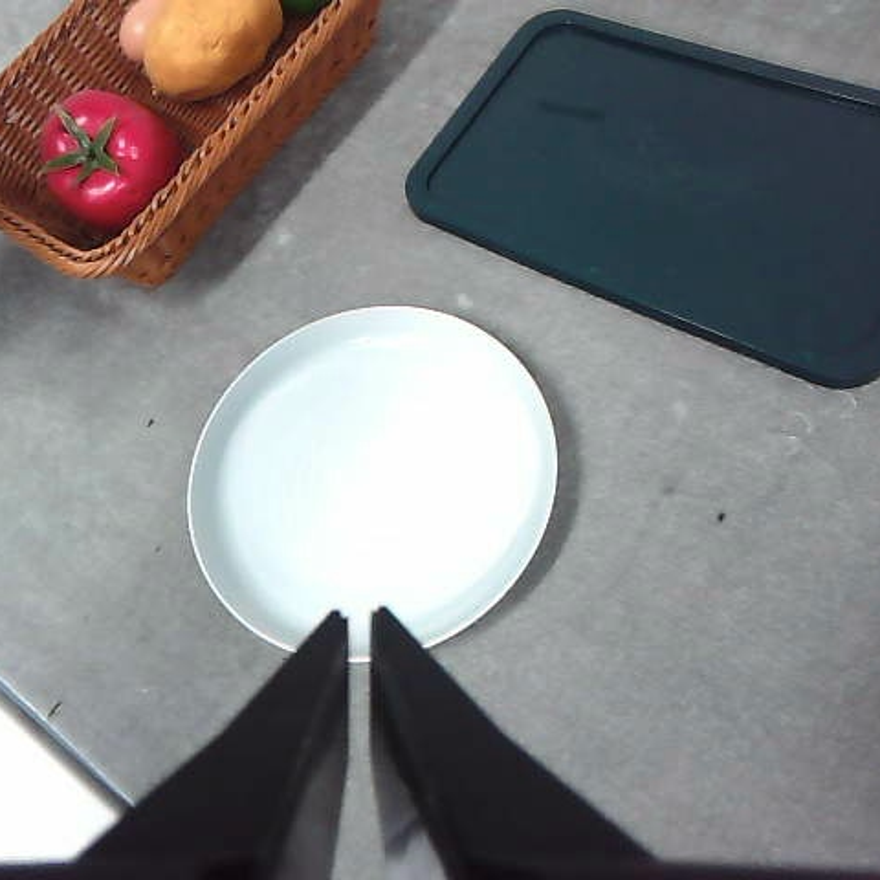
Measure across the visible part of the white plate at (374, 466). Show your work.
True size ≈ 18.4 cm
Edge pixels: (189, 483), (554, 483)
Apparent size = 554 − 189 = 365 px
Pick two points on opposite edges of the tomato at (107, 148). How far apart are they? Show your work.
True size ≈ 7.4 cm
Edge pixels: (61, 201), (142, 109)
Apparent size = √((142 − 61)² + (201 − 109)²) = 123 px
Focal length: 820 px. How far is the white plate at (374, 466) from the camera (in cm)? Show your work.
Depth = focal length × true size ÷ apparent size = 820 × 18.4 ÷ 365 = 41.3 cm
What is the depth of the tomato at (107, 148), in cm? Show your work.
Depth = focal length × true size ÷ apparent size = 820 × 7.4 ÷ 123 = 49.3 cm
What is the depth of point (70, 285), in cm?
53.4
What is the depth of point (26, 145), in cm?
55.2
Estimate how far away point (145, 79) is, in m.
0.580
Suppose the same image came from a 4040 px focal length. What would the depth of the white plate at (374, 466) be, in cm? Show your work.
Depth = focal length × true size ÷ apparent size = 4040 × 18.4 ÷ 365 = 203.7 cm
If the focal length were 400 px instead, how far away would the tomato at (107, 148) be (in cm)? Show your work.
Depth = focal length × true size ÷ apparent size = 400 × 7.4 ÷ 123 = 24.1 cm
